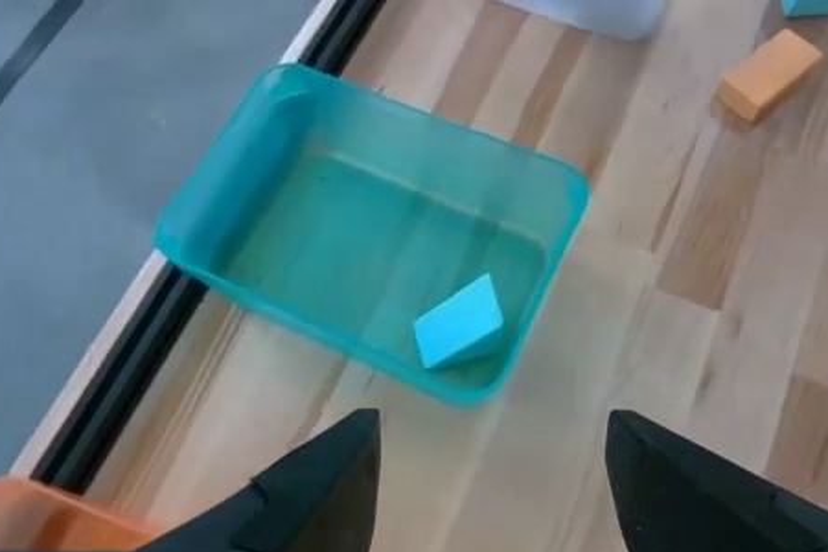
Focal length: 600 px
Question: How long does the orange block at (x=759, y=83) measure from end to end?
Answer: My estimate is 6.5 cm.

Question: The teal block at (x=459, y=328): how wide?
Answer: My estimate is 3.3 cm.

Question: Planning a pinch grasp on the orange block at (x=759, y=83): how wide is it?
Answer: Close to 3.2 cm.

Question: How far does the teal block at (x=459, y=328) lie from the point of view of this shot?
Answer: The depth is 30.4 cm.

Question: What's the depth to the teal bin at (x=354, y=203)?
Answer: 35.7 cm.

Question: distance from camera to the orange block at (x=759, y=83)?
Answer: Estimated at 35.8 cm.

